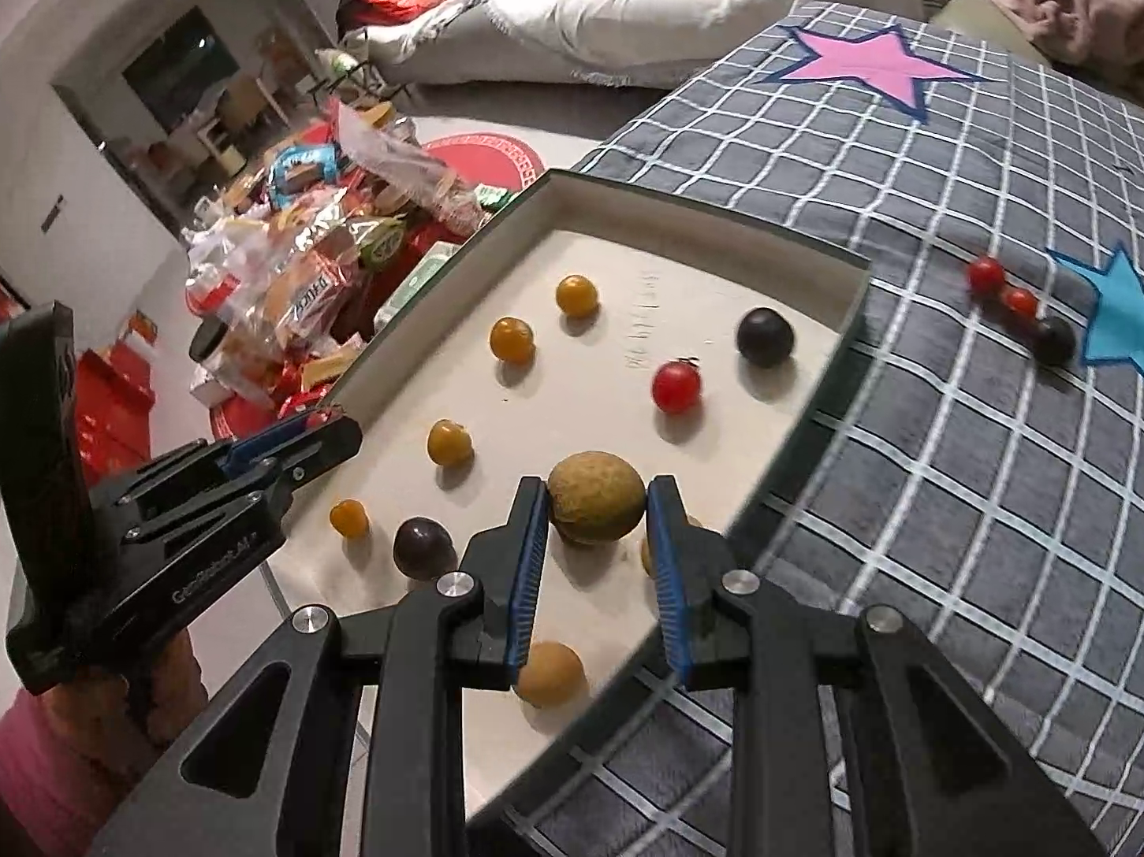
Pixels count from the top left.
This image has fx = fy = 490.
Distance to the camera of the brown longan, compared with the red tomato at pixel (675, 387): closer.
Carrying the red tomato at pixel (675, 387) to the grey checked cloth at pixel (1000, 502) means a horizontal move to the right in the frame.
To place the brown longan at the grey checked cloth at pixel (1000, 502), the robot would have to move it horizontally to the right in the image.
